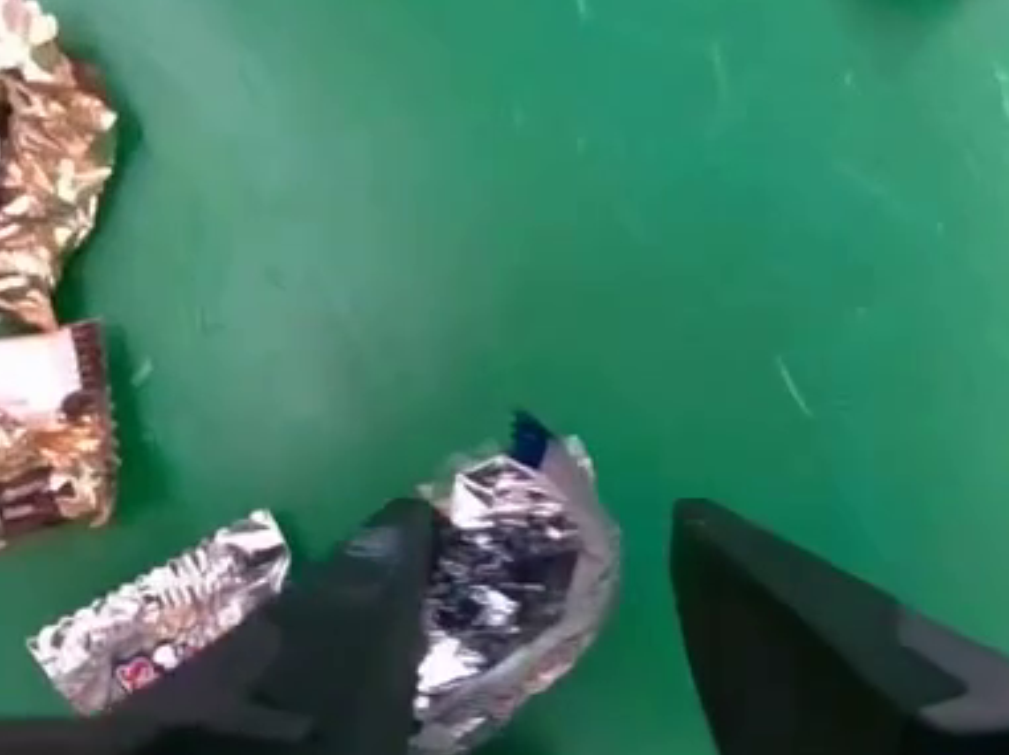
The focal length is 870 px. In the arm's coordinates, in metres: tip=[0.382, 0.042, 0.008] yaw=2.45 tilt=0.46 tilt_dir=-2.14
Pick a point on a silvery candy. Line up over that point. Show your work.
Silvery candy: at (509, 560)
Where the gripper would land: (573, 548)
Offset right in the image ≈ -0.008 m
Offset up in the image ≈ -0.001 m
Image right, in the arm's axes = (cos(yaw), sin(yaw)) = (cos(2.45), sin(2.45)) = (-0.770, 0.638)
Image up, in the arm's axes = (-sin(yaw), cos(yaw)) = (-0.638, -0.770)
Move = offset right × image right + offset up × image up = -0.008 × (-0.770, 0.638) + (-0.001) × (-0.638, -0.770) = (0.007, -0.004) m
New position = tip + move = (0.382, 0.042) + (0.007, -0.004) = (0.389, 0.038) m
Length of the move = √(0.007² + (-0.004)²) = 0.008 m
Lined up to begin with (within 0.02 m)? 0.008 < 0.02, so yes
